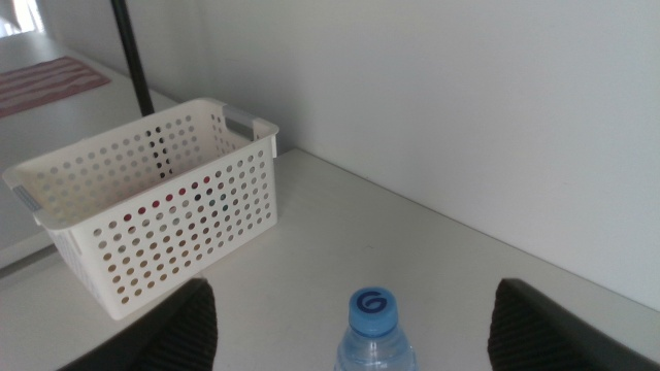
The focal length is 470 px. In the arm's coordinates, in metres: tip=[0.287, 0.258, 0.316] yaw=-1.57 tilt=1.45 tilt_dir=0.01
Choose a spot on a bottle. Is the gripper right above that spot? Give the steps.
Bottle: pixel (374, 348)
Spot straight below the gripper: below the image
Gap right in the image: about 0.013 m
Gap up in the image: about 0.129 m
Image right, in the arm's axes = (cos(yaw), sin(yaw)) = (cos(-1.57), sin(-1.57)) = (0.001, -1.000)
Image up, in the arm's axes = (-sin(yaw), cos(yaw)) = (1.000, 0.001)
Move = gap right * image right + gap up * image up = 0.013 * (0.001, -1.000) + 0.129 * (1.000, 0.001) = (0.129, -0.013) m
New position = tip + move = (0.287, 0.258) + (0.129, -0.013) = (0.416, 0.245) m
Length of the move = sqrt(0.129^2 + (-0.013)^2) = 0.130 m
Lined up (within 0.02 m)? 0.130 >= 0.02, so no
